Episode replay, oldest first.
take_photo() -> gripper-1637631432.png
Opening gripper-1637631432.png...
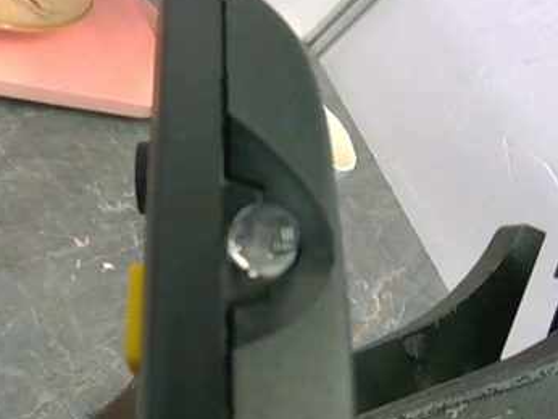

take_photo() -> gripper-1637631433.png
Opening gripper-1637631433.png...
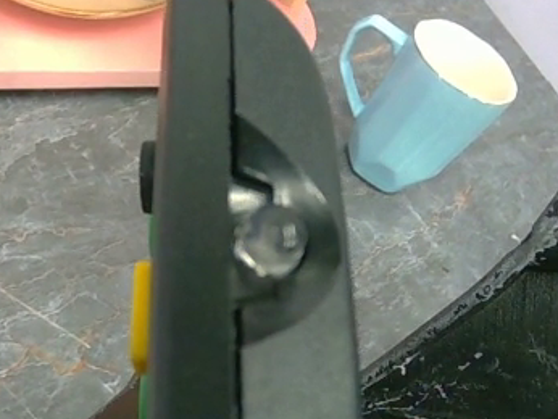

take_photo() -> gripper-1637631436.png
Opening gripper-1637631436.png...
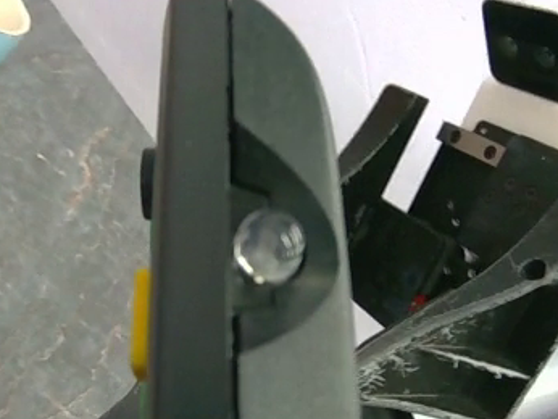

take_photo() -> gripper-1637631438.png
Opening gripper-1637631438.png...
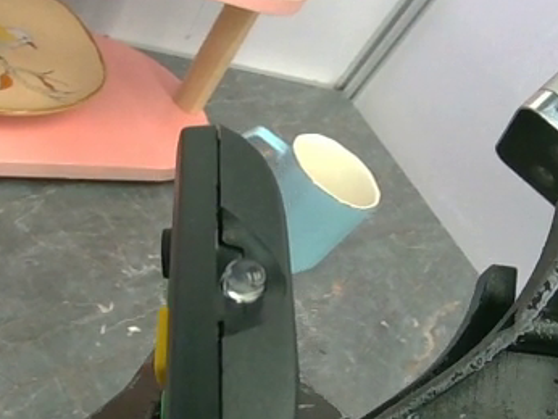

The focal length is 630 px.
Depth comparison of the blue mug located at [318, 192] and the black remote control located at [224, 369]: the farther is the blue mug.
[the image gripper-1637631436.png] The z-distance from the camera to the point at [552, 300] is 23.3 cm.
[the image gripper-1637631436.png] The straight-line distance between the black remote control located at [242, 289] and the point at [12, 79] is 63.2 cm.
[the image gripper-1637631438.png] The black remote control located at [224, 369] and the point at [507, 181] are 80.2 cm apart.
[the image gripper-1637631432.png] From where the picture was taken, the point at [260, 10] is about 7.7 cm away.
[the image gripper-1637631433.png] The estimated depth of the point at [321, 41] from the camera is 60.7 cm.
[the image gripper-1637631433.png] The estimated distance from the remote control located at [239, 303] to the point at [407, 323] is 39.8 cm.
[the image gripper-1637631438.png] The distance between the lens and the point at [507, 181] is 81.2 cm.
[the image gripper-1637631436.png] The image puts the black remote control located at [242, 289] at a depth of 5.2 cm.
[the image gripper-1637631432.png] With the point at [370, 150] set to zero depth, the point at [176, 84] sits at -81.1 cm.
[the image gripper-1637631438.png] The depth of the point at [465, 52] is 86.3 cm.
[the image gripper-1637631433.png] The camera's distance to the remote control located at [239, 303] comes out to 5.1 cm.
